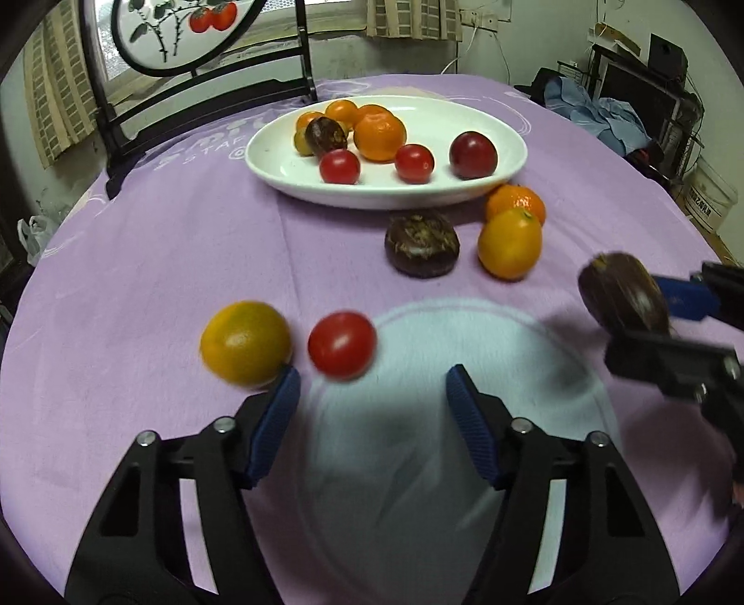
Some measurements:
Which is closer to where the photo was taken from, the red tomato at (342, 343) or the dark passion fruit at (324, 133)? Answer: It looks like the red tomato is nearer.
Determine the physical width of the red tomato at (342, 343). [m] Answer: Maybe 0.028 m.
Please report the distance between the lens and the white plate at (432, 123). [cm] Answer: The camera is 28.5 cm from the white plate at (432, 123).
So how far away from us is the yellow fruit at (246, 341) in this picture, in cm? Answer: Maybe 10.3 cm.
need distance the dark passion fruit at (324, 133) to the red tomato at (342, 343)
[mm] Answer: It comes to 187 mm.
